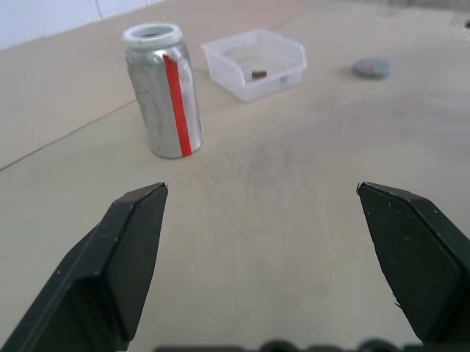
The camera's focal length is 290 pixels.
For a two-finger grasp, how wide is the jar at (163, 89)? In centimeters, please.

5.5

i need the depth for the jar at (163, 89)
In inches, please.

9.9

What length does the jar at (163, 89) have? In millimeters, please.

131

